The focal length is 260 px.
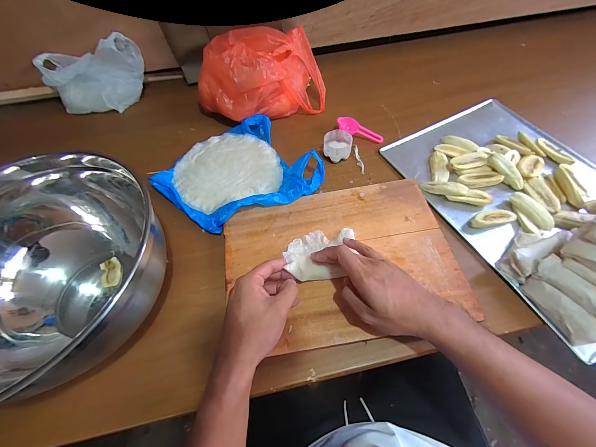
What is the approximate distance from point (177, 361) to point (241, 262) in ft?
0.530

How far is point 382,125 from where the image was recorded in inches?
23.82

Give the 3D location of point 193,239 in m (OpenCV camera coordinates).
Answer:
(-0.185, 0.028, 0.465)

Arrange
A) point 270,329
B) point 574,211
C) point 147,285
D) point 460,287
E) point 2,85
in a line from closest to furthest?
point 270,329 → point 147,285 → point 460,287 → point 574,211 → point 2,85

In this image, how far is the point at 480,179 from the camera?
0.495m

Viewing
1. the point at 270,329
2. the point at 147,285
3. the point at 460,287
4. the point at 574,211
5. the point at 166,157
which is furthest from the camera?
the point at 166,157

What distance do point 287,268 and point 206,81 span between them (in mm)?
470

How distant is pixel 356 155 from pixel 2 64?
88.4 cm

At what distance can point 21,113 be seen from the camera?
27.64 inches

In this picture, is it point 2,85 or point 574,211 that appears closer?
point 574,211

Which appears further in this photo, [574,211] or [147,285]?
[574,211]

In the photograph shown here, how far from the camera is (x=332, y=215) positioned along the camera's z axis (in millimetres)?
456

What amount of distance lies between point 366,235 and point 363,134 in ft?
0.846

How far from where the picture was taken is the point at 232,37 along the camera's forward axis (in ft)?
1.910

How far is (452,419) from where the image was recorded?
17.26 inches

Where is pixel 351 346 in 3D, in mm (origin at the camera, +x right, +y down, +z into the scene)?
(76, 173, 369)

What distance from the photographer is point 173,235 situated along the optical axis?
473mm

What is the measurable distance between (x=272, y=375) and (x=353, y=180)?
368mm

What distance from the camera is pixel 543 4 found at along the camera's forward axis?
777 millimetres

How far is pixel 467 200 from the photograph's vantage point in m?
0.469

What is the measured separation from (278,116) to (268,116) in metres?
0.025

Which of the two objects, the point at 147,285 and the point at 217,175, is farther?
the point at 217,175

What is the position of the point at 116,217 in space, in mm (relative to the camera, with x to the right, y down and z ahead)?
(-270, -10, 391)
